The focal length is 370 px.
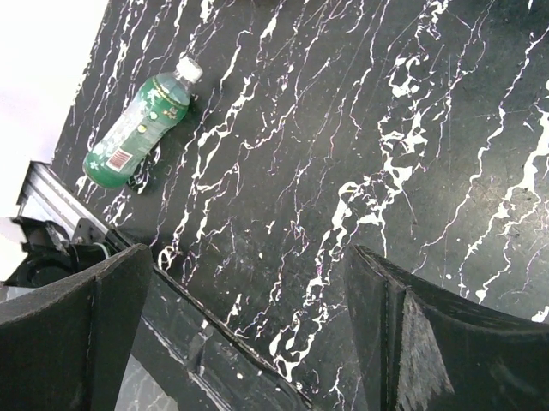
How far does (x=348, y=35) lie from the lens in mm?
397

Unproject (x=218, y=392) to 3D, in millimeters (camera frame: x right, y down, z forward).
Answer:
(-66, 221, 432)

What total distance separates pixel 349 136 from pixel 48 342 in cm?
34.5

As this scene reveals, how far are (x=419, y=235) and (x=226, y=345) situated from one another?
25.5 cm

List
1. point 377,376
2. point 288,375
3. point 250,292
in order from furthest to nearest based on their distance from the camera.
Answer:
point 250,292 → point 288,375 → point 377,376

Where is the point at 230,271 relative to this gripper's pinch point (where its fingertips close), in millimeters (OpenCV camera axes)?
(-41, 60, 294)

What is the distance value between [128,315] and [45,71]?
717mm

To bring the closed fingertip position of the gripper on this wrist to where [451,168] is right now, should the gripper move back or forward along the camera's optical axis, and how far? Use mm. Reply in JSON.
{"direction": "forward", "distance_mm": 180}

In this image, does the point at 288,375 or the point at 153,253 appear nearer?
the point at 288,375

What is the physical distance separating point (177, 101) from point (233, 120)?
0.077m

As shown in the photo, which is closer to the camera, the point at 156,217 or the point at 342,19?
the point at 342,19

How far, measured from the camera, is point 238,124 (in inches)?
18.23

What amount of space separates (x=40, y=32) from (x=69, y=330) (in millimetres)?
735

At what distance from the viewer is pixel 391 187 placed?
354mm

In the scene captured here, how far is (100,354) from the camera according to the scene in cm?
10.3

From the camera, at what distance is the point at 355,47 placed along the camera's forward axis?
1.285 ft

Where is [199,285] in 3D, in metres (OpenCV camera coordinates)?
(-0.094, 0.101, 0.464)

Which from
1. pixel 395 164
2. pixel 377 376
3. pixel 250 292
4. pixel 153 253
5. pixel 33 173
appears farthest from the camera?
pixel 33 173

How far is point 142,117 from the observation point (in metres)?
0.473

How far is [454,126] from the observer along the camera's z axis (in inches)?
13.05

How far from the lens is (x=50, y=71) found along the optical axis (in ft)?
2.212

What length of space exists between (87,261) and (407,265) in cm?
42.5

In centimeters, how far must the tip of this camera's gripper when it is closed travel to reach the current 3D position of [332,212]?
24.4

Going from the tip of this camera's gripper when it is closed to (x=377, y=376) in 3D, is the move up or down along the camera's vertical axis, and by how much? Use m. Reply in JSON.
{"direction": "down", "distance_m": 0.032}

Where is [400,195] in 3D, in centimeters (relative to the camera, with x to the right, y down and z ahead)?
(11.7, -0.9, 34.9)

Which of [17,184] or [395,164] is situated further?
[17,184]

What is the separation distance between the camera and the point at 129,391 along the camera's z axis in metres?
0.511
